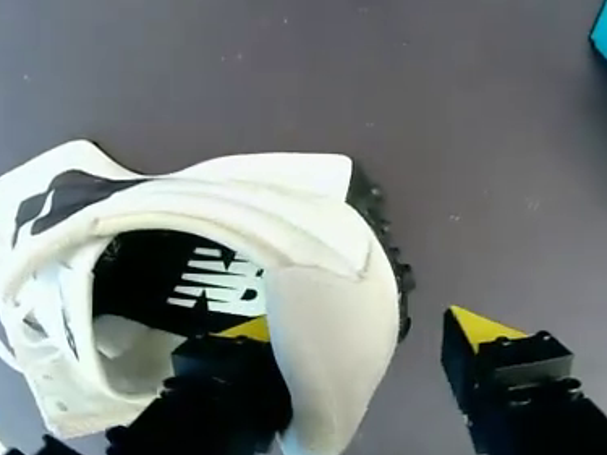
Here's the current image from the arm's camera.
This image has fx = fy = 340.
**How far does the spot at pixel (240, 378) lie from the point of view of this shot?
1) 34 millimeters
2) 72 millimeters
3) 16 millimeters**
2)

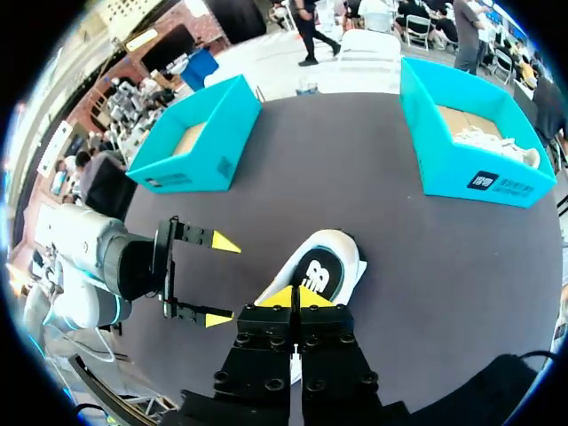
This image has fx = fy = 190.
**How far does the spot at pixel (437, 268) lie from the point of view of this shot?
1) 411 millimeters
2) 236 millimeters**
2)

